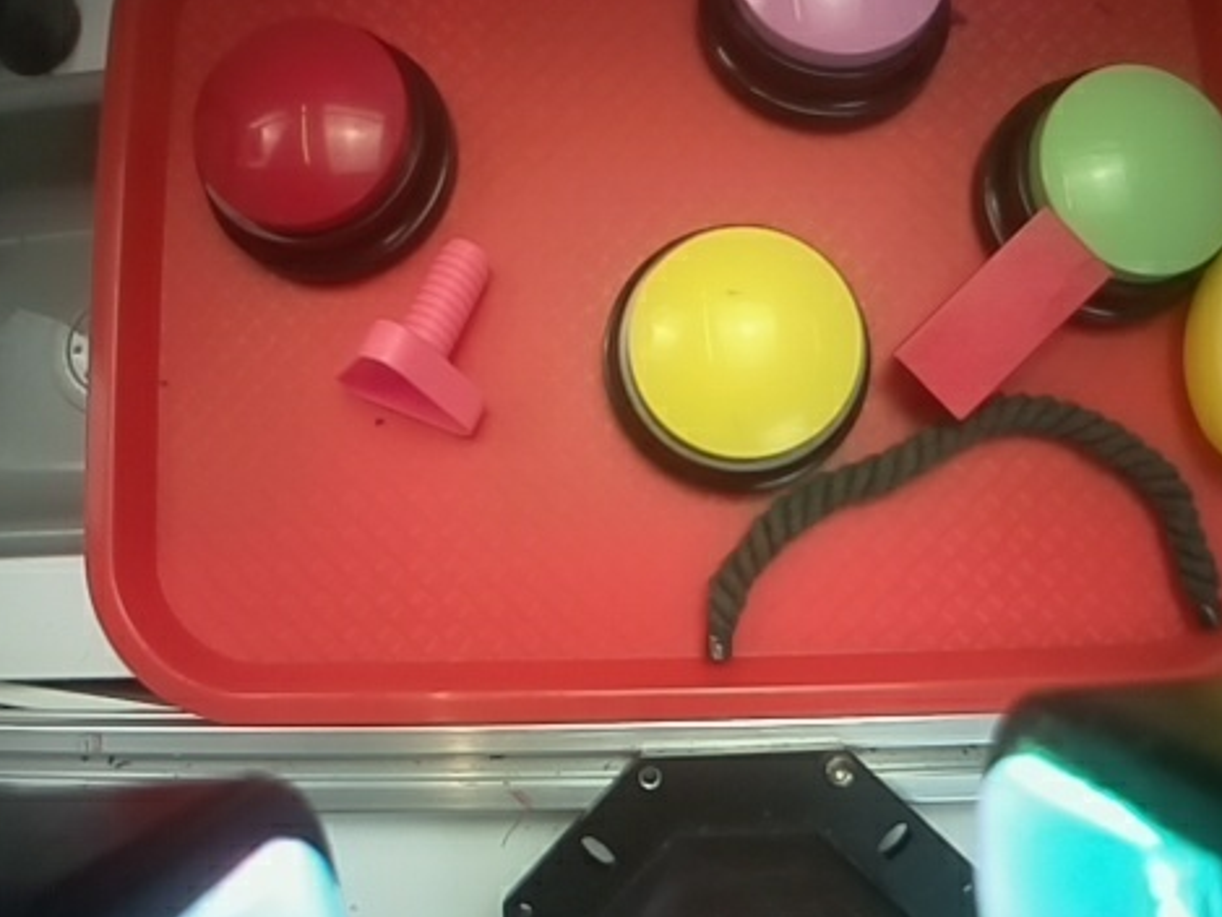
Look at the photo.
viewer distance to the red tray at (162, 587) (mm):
296
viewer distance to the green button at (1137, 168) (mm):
269
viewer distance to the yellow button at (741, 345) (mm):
267
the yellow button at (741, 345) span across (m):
0.081
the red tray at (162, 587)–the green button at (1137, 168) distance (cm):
35.8
